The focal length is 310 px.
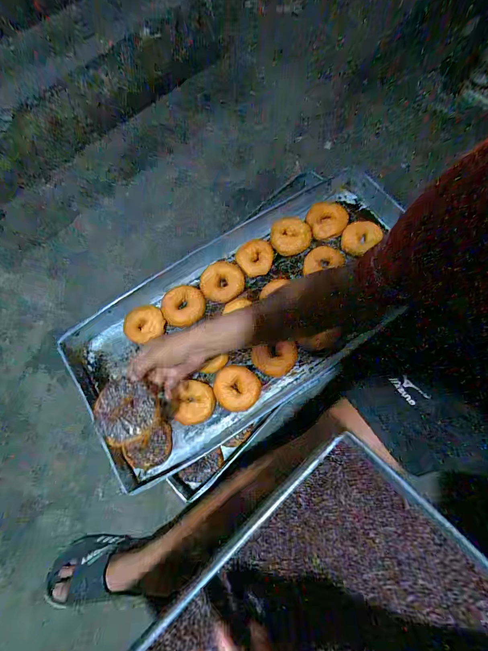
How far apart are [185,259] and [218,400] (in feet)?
1.096

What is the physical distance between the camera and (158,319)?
2.301ft

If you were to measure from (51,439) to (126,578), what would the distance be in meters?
0.396

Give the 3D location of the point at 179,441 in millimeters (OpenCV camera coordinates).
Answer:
(-131, 237, 630)

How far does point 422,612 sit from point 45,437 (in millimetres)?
842

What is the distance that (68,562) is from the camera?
64.6cm

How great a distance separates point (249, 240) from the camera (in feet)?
2.545

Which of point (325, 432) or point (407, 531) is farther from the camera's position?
point (325, 432)

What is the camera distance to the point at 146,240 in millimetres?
674

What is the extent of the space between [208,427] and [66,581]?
1.368 feet

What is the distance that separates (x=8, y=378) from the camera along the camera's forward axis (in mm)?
778

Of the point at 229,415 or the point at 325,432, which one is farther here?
the point at 229,415

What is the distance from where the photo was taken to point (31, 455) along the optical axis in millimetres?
775

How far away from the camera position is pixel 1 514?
72.2 cm

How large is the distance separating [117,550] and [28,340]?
551 mm

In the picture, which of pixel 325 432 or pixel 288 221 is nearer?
pixel 325 432

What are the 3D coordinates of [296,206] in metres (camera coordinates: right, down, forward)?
(0.126, -0.285, 0.741)

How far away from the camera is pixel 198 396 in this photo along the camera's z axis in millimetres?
646

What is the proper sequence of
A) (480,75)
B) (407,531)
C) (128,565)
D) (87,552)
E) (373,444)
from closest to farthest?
1. (480,75)
2. (407,531)
3. (373,444)
4. (128,565)
5. (87,552)

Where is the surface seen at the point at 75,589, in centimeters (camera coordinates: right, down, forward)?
(-34.0, 53.3, 62.5)

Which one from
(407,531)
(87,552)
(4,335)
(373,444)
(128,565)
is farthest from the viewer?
(4,335)

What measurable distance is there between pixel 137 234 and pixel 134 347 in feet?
0.822

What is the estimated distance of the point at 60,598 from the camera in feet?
2.012
